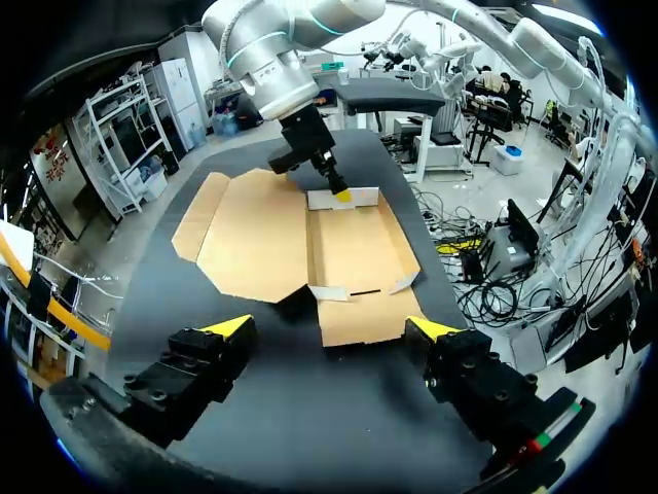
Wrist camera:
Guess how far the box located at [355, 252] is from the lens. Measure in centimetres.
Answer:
It's roughly 35.0 centimetres from the lens.
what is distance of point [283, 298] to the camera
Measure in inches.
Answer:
Its depth is about 10.0 inches.
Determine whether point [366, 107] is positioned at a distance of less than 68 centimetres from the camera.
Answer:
No.
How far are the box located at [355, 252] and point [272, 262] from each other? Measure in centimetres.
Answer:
Estimated: 13.3 centimetres.
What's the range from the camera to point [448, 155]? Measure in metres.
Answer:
1.636 metres or so.
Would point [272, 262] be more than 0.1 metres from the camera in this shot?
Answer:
Yes.
